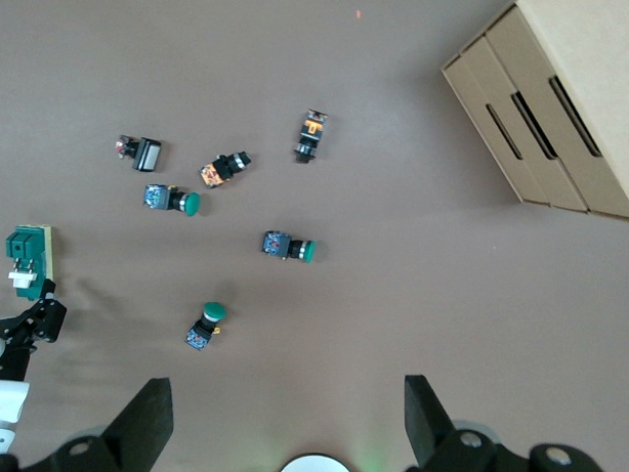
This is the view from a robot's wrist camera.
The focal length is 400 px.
Prompt: Distance from the switch at (28, 260) to the surface at (439, 322)? Use a full sentence.
Response: The 3D distance between the surface at (439, 322) and the switch at (28, 260) comes to 26.6 in.

Prompt: Identify whichever of the surface at (418, 427) and the switch at (28, 260) lies farther from the camera. Use a full sentence.
Response: From the camera's viewpoint, the farther of the surface at (418, 427) and the switch at (28, 260) is the switch at (28, 260).

Prompt: In three-dimensional space, how far apart are the surface at (185, 284) and the surface at (352, 222)? Use a full sentence.
Response: Taking depth into account, the surface at (185, 284) and the surface at (352, 222) are 11.7 in apart.

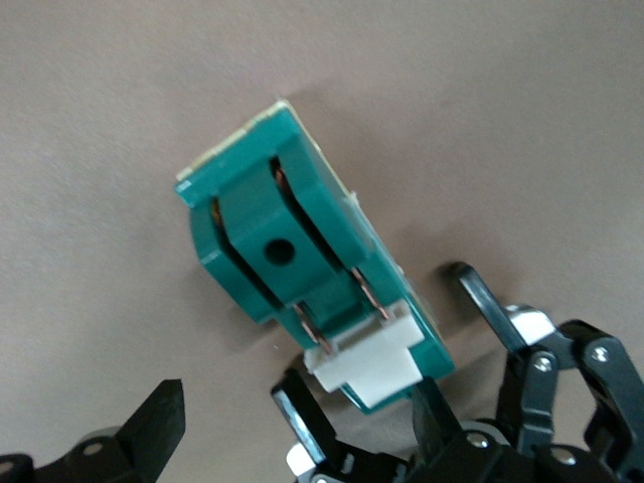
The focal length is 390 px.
Prompt: Distance from the lever at (368, 368) to the surface at (101, 176)? Use a full sentence.
Response: The 3D distance between the surface at (101, 176) and the lever at (368, 368) comes to 4.6 in.

Prompt: Identify whichever of the surface at (467, 254) and the lever at (368, 368) lies farther from the camera. Use a full sentence.
Response: From the camera's viewpoint, the farther of the surface at (467, 254) and the lever at (368, 368) is the surface at (467, 254).

Prompt: In three-dimensional space, how far apart are the surface at (406, 273) and the surface at (619, 123)? Use a full sentence.
Response: Taking depth into account, the surface at (406, 273) and the surface at (619, 123) are 3.9 in apart.

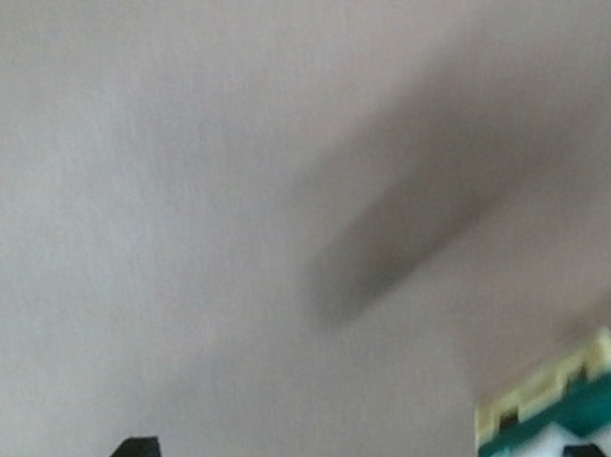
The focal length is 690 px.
Prompt: Distance from the surface at (284, 18) to the surface at (346, 173)? Use a full sentence.
Response: The 3D distance between the surface at (346, 173) and the surface at (284, 18) comes to 1.6 in.

Prompt: Identify whichever of the surface at (284, 18) and the surface at (446, 383) lies farther from the camera. Use a full sentence.
Response: From the camera's viewpoint, the farther of the surface at (284, 18) and the surface at (446, 383) is the surface at (446, 383).

Prompt: In three-dimensional space, how far apart are the surface at (446, 383) and the surface at (537, 228)? Use a full sentence.
Response: Taking depth into account, the surface at (446, 383) and the surface at (537, 228) are 2.1 in apart.

